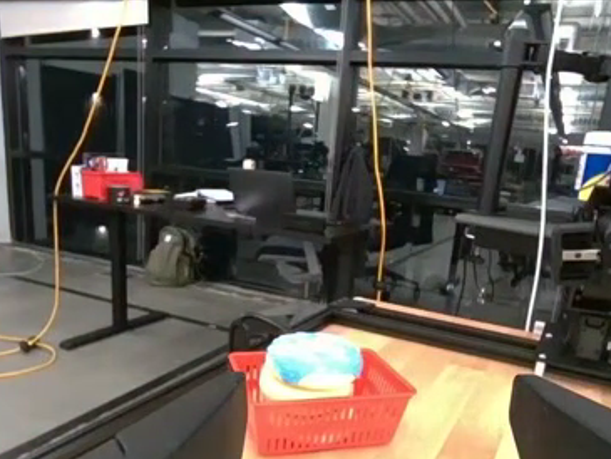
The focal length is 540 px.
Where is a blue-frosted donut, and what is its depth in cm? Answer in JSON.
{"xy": [313, 357], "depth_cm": 46.0}
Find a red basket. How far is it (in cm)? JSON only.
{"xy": [295, 426], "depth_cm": 46.0}
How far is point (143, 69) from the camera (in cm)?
385.3
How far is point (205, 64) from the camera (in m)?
3.788
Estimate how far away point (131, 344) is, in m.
2.960
